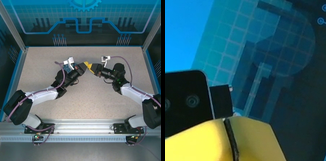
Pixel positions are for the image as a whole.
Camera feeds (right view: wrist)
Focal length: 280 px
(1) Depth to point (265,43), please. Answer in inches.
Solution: Maybe 29.4 in.
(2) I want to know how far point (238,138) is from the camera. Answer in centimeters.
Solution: Around 9.2 cm.
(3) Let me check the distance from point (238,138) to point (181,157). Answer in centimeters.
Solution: I'd say 2.2 cm.
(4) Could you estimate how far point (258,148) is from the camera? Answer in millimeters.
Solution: It's 97 mm away.
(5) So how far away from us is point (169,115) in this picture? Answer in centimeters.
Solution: Close to 17.6 cm.
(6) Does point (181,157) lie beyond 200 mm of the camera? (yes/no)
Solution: No.
